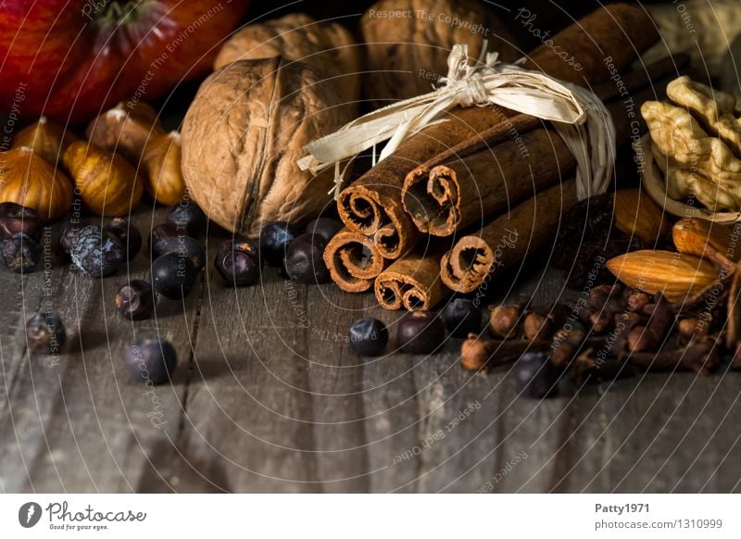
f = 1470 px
the almond near [664, 273] depth (from camera): 0.295m.
the whole walnut near [259, 143] camera range: 0.318m.
distance the raffia ribbon near [482, 91] to the cinnamon stick near [505, 164]: 0.022m.
spatial distance the almond near [664, 273] to the whole walnut near [259, 143]: 0.091m.
the raffia ribbon depth estimate: 0.317m.
